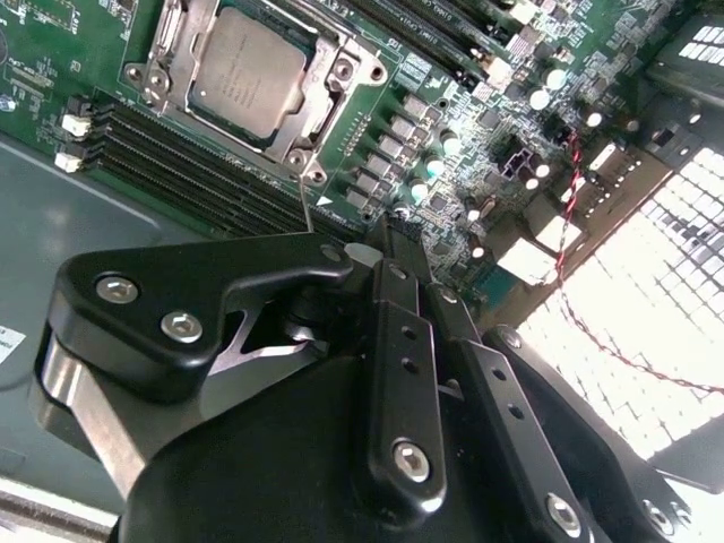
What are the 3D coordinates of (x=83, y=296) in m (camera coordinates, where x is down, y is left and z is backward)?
(0.004, 0.043, -0.068)

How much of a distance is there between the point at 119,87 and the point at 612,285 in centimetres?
23.3

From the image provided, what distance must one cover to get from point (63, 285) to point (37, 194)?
17.9cm

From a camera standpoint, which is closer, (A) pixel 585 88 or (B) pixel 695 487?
(B) pixel 695 487

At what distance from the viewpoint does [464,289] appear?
25.2cm

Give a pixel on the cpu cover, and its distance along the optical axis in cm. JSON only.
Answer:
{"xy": [329, 83], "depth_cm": 19.5}

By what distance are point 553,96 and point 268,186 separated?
13.8 cm

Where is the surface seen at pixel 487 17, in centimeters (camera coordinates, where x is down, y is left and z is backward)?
(-10.0, -5.0, -17.6)

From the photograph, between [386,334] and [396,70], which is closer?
[386,334]

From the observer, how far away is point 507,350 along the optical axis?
0.372 ft

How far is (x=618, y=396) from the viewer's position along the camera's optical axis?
0.149 meters

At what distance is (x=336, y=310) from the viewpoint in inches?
4.33

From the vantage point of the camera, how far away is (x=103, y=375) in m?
0.070

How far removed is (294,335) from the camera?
10.8 centimetres

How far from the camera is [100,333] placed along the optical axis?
6.7cm

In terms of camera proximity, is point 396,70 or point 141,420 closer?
point 141,420

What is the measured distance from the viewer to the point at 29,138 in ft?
0.732

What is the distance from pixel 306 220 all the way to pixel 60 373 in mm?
168
